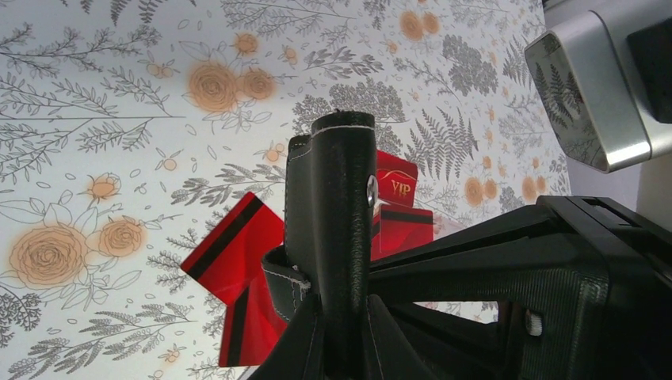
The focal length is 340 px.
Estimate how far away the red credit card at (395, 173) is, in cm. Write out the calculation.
Real size: about 5.4 cm
Endpoints: (391, 202), (398, 158)
Size in the image = sqrt((398 - 391)^2 + (202 - 158)^2) = 45 px
Distance = focal length * real size / size in the image = 340 * 5.4 / 45 = 40.8 cm
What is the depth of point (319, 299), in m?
0.086
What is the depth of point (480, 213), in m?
0.485
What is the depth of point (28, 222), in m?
0.224
